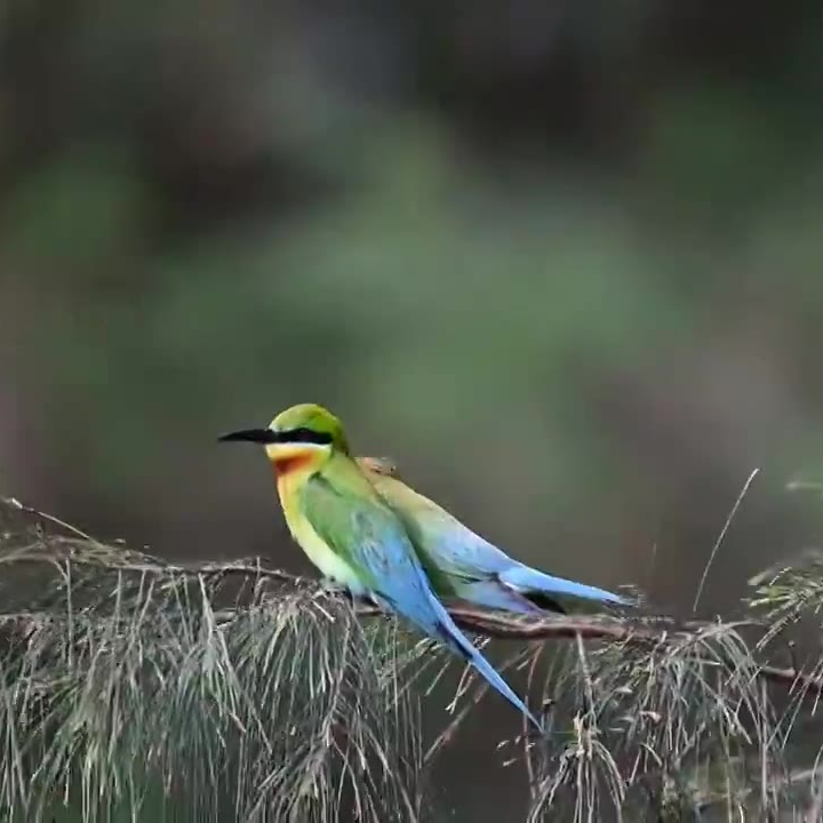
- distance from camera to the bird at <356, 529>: 1.1 metres
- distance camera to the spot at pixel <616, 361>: 1.5 metres
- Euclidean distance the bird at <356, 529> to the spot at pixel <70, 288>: 0.4 metres
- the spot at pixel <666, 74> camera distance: 1.5 metres
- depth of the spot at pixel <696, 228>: 1.5 metres
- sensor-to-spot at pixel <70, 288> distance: 1.5 metres
